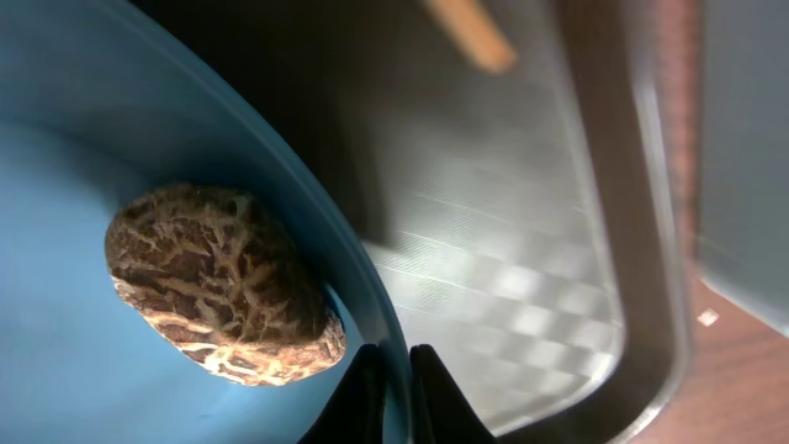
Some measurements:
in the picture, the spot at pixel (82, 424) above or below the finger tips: below
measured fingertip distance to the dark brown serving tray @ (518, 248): 5.1 centimetres
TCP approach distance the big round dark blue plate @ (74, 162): 2.1 centimetres
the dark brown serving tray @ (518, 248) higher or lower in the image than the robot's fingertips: higher
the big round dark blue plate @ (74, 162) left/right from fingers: left 7.7 centimetres
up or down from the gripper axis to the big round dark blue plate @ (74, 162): up
